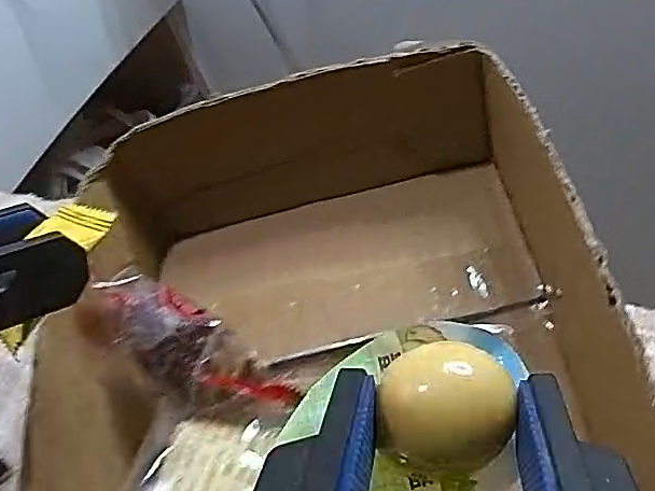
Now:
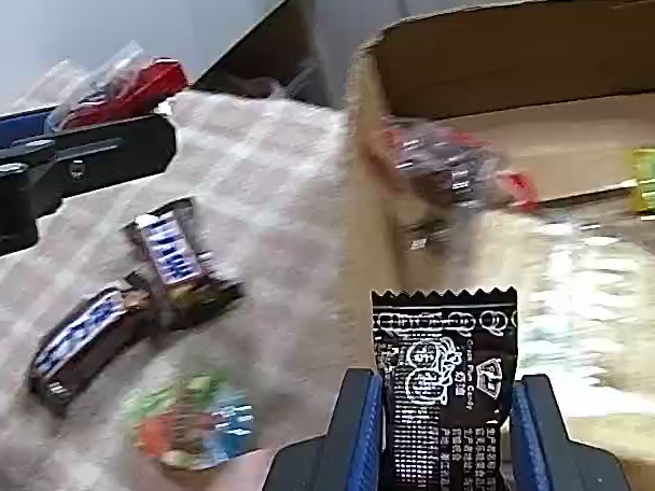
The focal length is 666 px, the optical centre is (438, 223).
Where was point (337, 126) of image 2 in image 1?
hidden
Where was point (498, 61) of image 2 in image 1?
[266, 156]
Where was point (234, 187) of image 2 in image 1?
hidden
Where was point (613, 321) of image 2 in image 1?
out of view
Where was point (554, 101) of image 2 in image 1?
[350, 191]
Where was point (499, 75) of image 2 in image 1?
[272, 172]
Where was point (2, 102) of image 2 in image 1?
out of view
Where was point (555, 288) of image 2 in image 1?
out of view
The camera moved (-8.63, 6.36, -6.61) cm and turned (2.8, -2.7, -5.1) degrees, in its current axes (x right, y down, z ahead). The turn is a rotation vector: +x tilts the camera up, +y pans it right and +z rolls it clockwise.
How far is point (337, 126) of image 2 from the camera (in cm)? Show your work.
Same point in image 1: hidden, so can't triangulate
Estimated depth ≈ 36.9 cm
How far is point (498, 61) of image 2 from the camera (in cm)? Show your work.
Same point in image 1: (266, 156)
Lens distortion: small
With the camera's turn undone = (266, 156) rotated by (-2.8, 2.7, 5.1) degrees = (305, 176)
Disparity in x = 305 − 498 = -193 px
Pixels from centre = 305 − 438 = -133 px
Depth = (focal length × move right − pixels from centre × move ahead) ÷ disparity = (666 × (-8.63) − (-133) × (-6.61)) ÷ (-193) = (-5747.58 − 879.13) ÷ (-193) = -6626.71 ÷ (-193) = 34.3 cm
